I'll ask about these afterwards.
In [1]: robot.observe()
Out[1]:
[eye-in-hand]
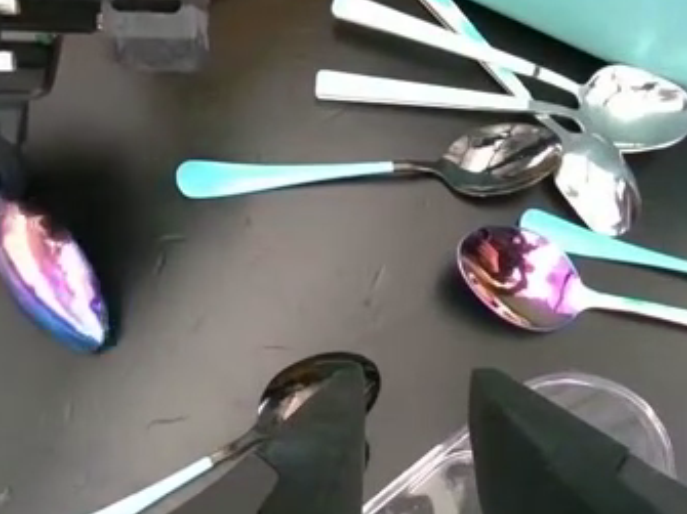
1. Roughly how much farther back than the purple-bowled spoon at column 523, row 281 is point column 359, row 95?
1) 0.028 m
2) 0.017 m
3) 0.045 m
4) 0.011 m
3
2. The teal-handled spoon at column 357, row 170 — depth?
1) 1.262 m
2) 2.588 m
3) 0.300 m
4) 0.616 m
3
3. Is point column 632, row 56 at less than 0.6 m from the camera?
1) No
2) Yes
2
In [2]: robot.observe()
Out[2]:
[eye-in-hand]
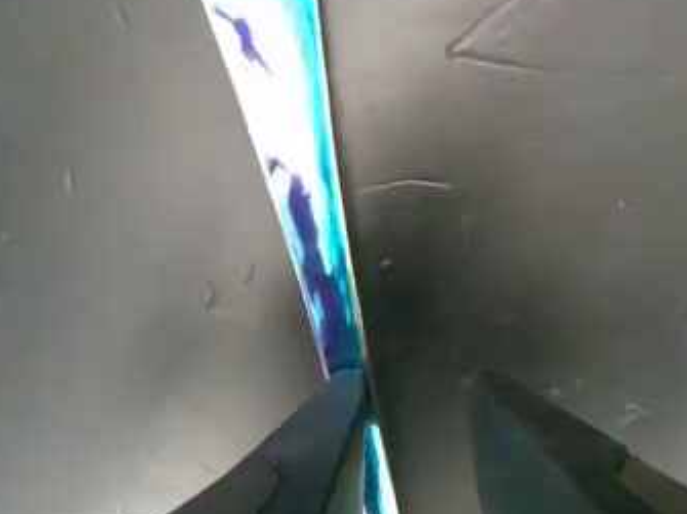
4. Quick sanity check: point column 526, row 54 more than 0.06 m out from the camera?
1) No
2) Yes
2
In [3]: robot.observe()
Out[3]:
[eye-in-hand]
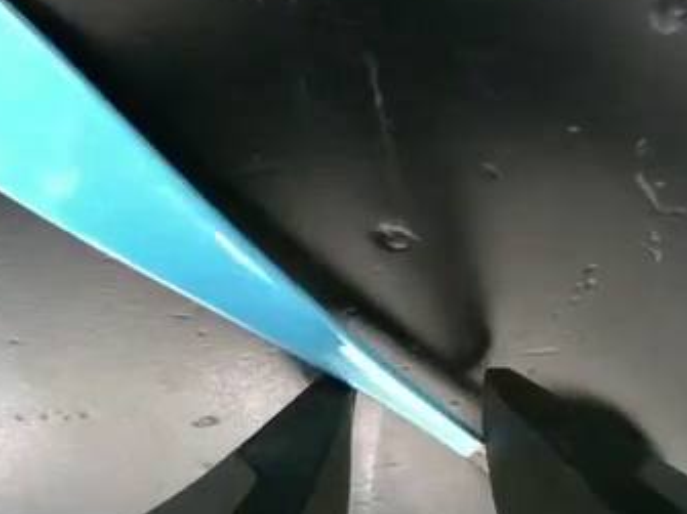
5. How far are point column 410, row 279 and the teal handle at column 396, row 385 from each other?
0.017 m
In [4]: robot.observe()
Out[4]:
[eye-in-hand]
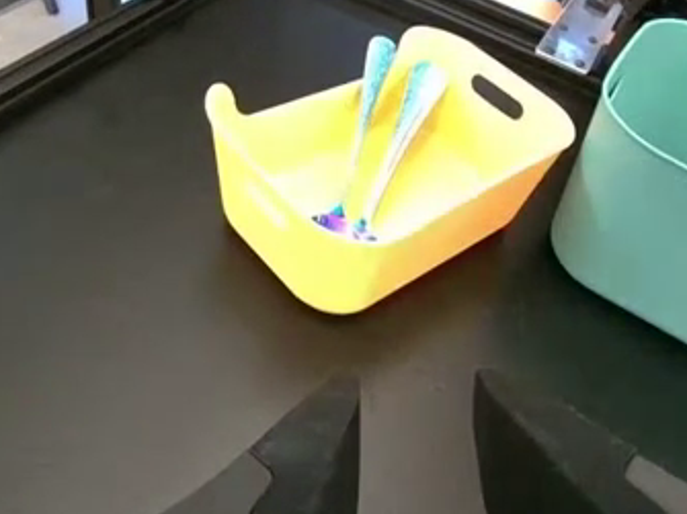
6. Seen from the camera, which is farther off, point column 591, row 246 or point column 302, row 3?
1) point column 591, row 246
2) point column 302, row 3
2
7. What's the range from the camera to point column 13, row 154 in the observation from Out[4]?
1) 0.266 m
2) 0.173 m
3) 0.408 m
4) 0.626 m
3
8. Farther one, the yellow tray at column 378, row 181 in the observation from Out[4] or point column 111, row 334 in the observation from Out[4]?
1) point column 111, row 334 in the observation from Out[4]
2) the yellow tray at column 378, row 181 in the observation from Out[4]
2
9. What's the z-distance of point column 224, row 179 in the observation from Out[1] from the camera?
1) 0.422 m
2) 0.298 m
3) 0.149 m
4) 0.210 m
2
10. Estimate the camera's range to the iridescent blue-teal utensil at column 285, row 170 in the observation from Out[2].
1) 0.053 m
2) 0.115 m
2
